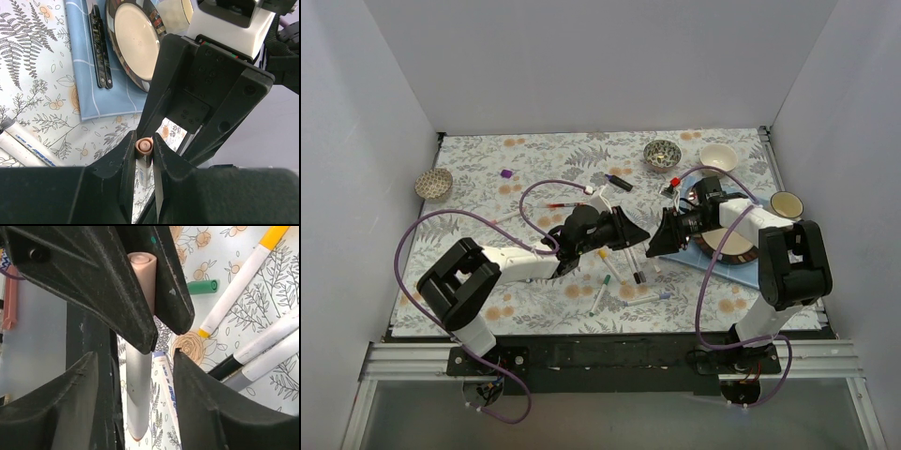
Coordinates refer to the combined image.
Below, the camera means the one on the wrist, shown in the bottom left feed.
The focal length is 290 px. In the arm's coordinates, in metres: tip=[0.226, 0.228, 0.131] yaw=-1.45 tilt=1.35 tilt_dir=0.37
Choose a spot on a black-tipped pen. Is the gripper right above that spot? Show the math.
Black-tipped pen: at (297, 315)
Spot straight below the gripper: (242, 382)
Offset right in the picture ≈ 0.049 m
Offset up in the picture ≈ 0.039 m
Picture right, in the arm's axes = (cos(yaw), sin(yaw)) = (cos(-1.45), sin(-1.45)) = (0.121, -0.993)
Picture up, in the arm's axes = (-sin(yaw), cos(yaw)) = (0.993, 0.121)
Move = offset right · picture right + offset up · picture up = 0.049 · (0.121, -0.993) + 0.039 · (0.993, 0.121) = (0.045, -0.044) m
New position = tip + move = (0.226, 0.228) + (0.045, -0.044) = (0.271, 0.184) m
Length of the move = √(0.045² + (-0.044)²) = 0.063 m
Lined up (within 0.02 m)? 0.063 ≥ 0.02, so no
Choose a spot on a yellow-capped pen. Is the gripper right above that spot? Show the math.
Yellow-capped pen: at (247, 272)
Spot straight below the gripper: (242, 382)
Offset right in the picture ≈ 0.017 m
Offset up in the picture ≈ 0.090 m
Picture right, in the arm's axes = (cos(yaw), sin(yaw)) = (cos(-1.45), sin(-1.45)) = (0.121, -0.993)
Picture up, in the arm's axes = (-sin(yaw), cos(yaw)) = (0.993, 0.121)
Move = offset right · picture right + offset up · picture up = 0.017 · (0.121, -0.993) + 0.090 · (0.993, 0.121) = (0.091, -0.006) m
New position = tip + move = (0.226, 0.228) + (0.091, -0.006) = (0.317, 0.222) m
Length of the move = √(0.091² + (-0.006)²) = 0.091 m
Lined up (within 0.02 m)? 0.091 ≥ 0.02, so no
